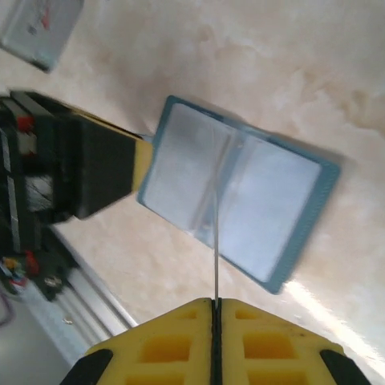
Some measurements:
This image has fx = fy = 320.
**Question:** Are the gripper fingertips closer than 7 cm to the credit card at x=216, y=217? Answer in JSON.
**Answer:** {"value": false}

